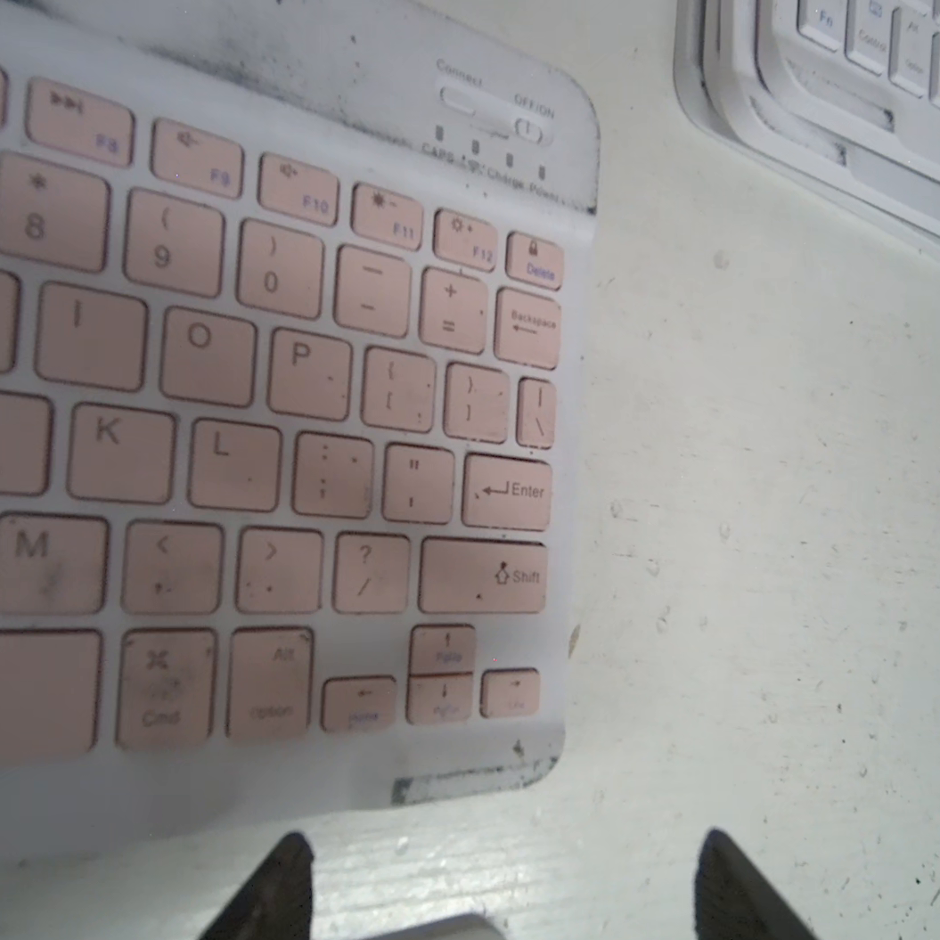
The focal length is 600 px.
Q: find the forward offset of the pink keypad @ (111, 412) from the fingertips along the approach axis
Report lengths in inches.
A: 1.1 inches.
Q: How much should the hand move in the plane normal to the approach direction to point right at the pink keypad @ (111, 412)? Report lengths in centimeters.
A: 6.0 centimeters to the left / 6.0 centimeters up.
